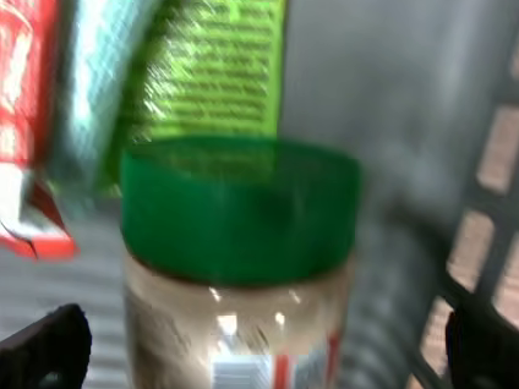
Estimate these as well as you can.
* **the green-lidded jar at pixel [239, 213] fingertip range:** 3.0 cm
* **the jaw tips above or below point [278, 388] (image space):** above
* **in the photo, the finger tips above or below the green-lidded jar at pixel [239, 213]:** below
